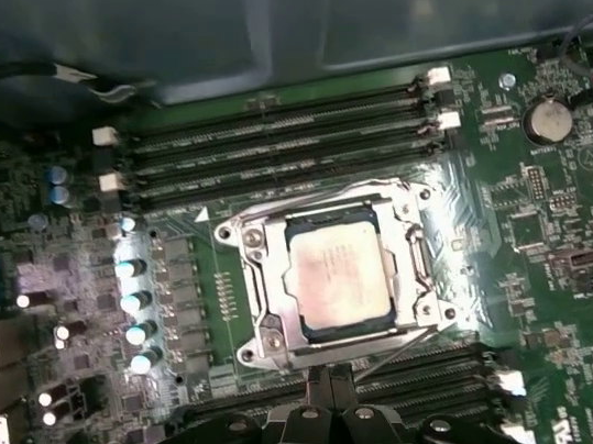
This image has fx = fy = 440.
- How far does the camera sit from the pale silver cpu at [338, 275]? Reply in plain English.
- The distance from the camera to the pale silver cpu at [338, 275] is 19.4 centimeters.
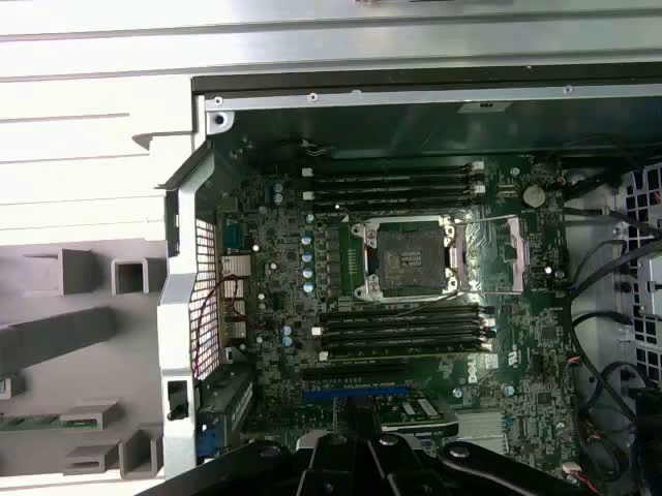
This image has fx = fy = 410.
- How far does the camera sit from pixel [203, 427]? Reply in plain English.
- The distance from the camera to pixel [203, 427] is 24.1 centimeters.
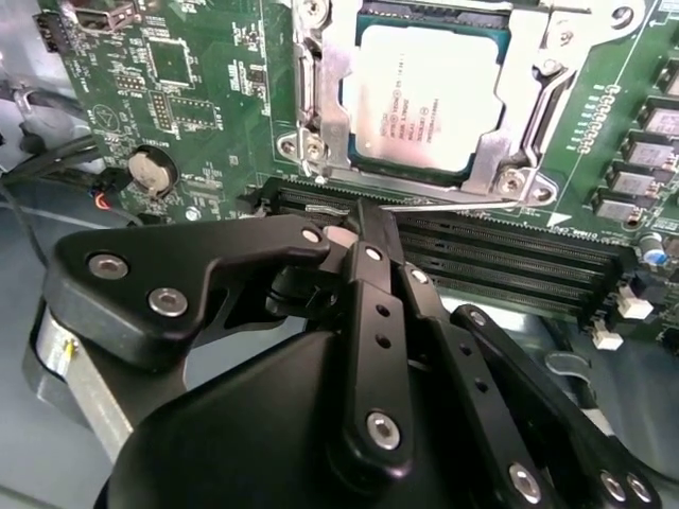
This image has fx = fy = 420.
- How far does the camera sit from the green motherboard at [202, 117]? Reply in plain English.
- The distance from the camera to the green motherboard at [202, 117] is 16.7 centimeters.
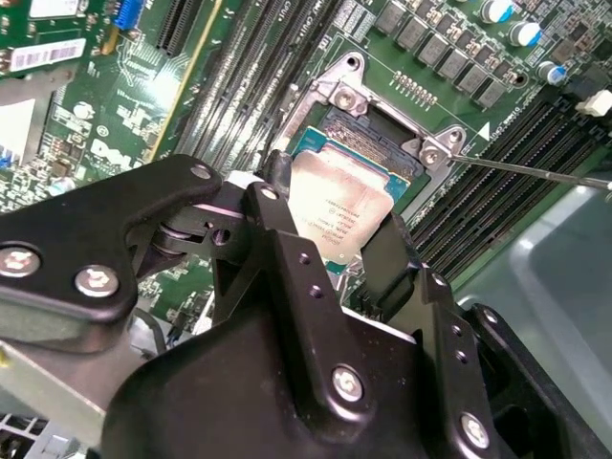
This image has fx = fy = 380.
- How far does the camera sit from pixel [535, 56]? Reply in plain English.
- The distance from the camera to pixel [535, 56] is 15.1 centimeters.
